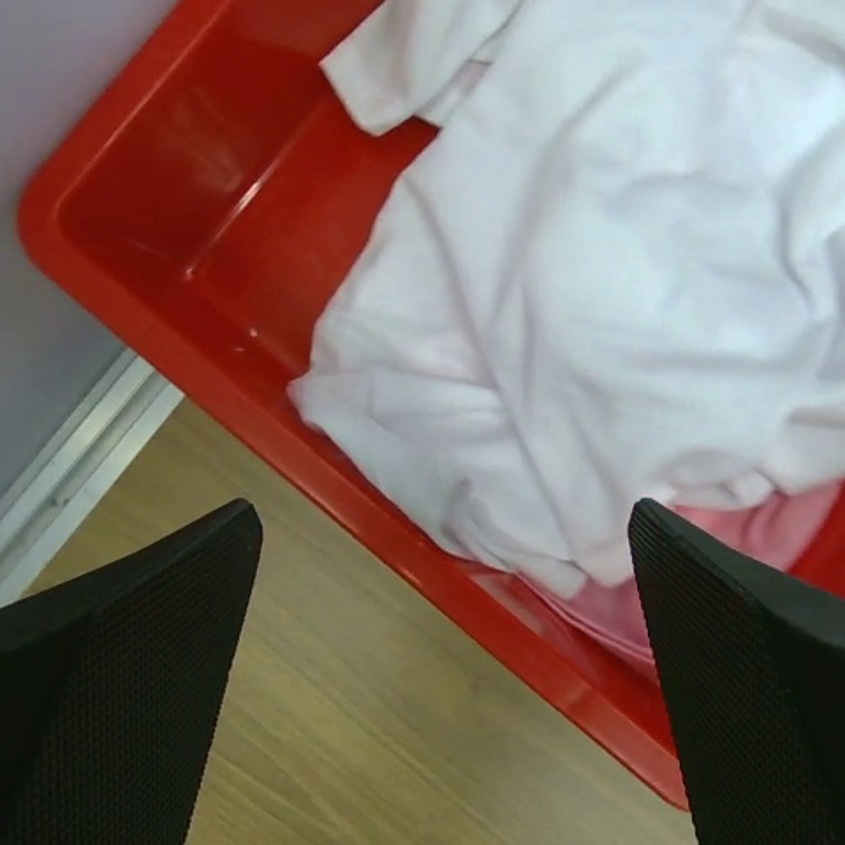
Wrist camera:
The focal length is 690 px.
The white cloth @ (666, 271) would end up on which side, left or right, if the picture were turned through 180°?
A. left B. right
A.

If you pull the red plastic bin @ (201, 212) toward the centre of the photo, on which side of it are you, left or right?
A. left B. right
B.

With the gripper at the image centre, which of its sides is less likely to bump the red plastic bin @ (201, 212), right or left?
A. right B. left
A.

